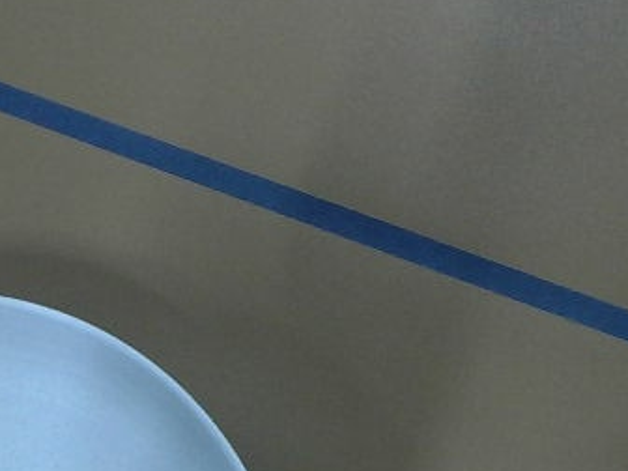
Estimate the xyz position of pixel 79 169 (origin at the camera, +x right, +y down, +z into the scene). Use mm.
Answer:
(-83, -24, 314)

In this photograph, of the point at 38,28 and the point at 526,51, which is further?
the point at 38,28

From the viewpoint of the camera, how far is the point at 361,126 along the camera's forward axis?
0.989 feet

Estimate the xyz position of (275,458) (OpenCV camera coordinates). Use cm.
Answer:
(-1.3, 7.7, 29.9)

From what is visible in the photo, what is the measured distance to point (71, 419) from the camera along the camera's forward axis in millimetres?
301

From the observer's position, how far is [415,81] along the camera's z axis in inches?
11.80

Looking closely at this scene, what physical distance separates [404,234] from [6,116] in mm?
149

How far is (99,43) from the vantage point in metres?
0.316

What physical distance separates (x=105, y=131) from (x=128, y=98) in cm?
1.4

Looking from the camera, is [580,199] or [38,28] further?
[38,28]

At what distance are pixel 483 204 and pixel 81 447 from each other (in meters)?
0.160

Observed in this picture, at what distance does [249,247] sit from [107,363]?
6.1 centimetres

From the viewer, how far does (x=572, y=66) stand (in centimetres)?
29.3

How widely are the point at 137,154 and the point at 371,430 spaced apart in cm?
12.7

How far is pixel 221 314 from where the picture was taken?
30.4 centimetres

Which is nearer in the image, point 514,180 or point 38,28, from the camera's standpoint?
point 514,180

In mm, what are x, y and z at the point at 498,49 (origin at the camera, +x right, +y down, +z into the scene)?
(64, -65, 297)

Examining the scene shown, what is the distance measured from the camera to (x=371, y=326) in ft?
0.973

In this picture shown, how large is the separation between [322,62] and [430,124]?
0.144ft

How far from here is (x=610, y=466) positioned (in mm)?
283

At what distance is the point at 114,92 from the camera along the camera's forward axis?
0.314 m
